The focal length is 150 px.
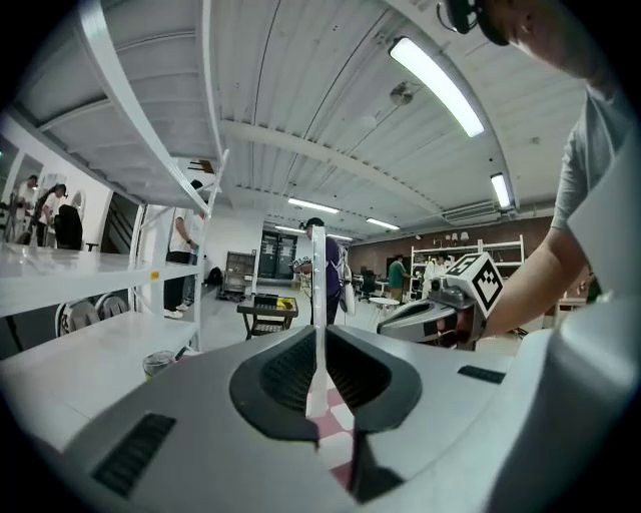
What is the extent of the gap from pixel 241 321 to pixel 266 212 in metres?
3.44

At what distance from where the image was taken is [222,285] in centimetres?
390.2

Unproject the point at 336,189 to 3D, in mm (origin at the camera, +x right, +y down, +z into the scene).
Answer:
(371, -1469, 3304)

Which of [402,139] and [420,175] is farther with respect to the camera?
[420,175]

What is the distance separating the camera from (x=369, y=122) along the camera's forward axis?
123.8 cm

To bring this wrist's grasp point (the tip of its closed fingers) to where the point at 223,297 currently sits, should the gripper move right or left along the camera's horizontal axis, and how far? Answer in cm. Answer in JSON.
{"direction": "left", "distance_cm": 246.3}

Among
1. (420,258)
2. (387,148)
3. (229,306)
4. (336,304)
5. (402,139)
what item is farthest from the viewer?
(420,258)

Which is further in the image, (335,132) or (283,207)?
(283,207)

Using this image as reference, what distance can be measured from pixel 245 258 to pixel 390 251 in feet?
15.54

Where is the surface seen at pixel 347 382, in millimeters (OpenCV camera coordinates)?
(17, 79, 77)

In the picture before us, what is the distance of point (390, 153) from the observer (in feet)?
6.46

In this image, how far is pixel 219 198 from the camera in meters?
3.80

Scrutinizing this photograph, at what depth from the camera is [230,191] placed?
338.9 cm

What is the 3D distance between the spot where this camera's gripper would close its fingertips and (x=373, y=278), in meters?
5.13

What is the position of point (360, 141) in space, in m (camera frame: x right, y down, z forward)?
(0.578, -1.614, 1.853)

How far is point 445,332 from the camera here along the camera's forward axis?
0.15 meters

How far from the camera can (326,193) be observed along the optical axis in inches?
138.66

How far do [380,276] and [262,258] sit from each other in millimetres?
3923

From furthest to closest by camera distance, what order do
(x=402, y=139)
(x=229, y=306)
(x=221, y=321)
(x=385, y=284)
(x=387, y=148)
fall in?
1. (x=385, y=284)
2. (x=229, y=306)
3. (x=221, y=321)
4. (x=387, y=148)
5. (x=402, y=139)

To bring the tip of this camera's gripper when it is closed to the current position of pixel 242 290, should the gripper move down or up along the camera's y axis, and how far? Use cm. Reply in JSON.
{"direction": "down", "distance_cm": 104.1}

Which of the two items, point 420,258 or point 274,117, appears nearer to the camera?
point 274,117

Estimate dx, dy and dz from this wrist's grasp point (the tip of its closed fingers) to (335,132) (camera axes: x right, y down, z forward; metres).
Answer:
(0.201, -1.715, 1.639)

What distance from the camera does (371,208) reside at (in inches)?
159.42

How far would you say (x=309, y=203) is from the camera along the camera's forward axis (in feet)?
10.53

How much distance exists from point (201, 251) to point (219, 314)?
2.26m

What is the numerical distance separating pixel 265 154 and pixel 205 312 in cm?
311.2

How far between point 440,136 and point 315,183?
2.43 metres
